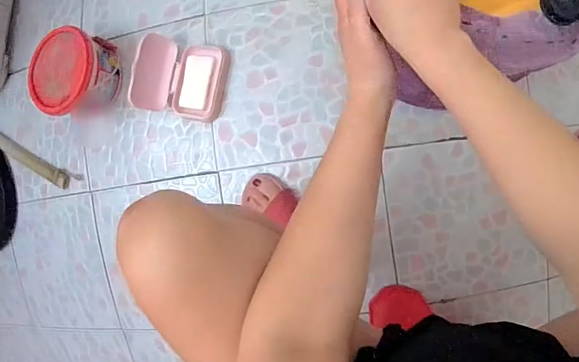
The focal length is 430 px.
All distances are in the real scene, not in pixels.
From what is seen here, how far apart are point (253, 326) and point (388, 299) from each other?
460 mm

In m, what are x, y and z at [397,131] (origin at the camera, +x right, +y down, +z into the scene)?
(0.179, -0.083, 0.690)

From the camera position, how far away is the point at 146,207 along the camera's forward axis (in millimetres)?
338

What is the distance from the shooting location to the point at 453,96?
30.3cm

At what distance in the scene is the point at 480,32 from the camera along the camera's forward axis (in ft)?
1.236

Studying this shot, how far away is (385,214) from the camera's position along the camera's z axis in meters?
0.732

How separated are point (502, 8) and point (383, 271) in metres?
0.508

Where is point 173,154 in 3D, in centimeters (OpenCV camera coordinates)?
(-21.9, -4.8, 77.4)

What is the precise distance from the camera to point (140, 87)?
29.85 inches

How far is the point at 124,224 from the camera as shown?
330 millimetres

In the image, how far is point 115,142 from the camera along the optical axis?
0.783 m

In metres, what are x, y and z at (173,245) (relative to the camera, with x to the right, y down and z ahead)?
(-0.096, 0.051, 0.336)

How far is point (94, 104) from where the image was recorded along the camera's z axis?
0.769m

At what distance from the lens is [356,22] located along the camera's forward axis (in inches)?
14.27
